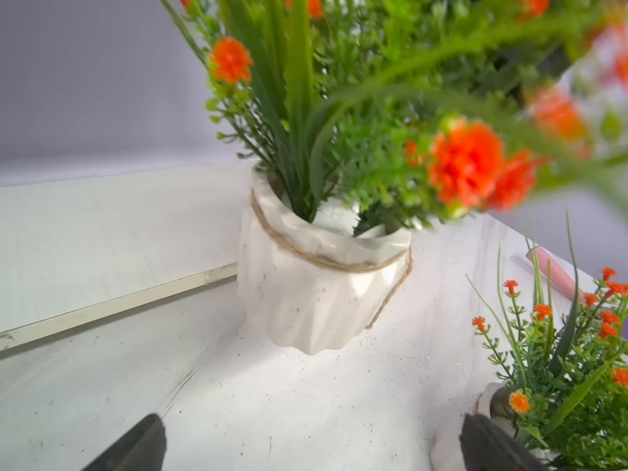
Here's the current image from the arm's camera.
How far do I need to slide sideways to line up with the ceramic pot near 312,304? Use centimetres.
left by 0.4 cm
